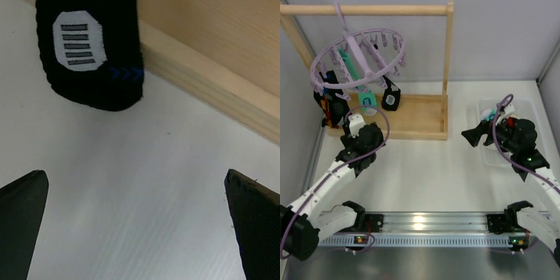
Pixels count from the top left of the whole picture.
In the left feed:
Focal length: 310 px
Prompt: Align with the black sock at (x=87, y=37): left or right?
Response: Left.

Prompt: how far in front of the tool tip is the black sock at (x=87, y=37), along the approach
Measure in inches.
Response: 4.9 in.

